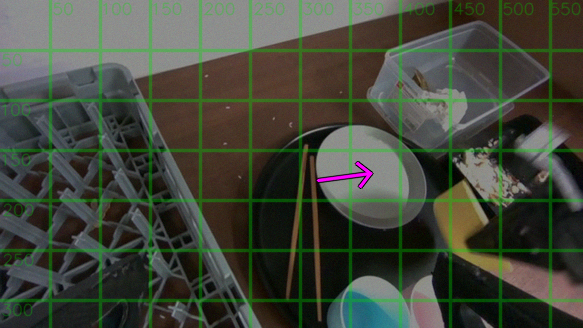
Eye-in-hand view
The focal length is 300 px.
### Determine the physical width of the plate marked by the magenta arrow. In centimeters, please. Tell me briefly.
Just about 18.8cm.

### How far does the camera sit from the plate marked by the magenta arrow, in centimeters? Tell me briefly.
About 49.8cm from the camera.

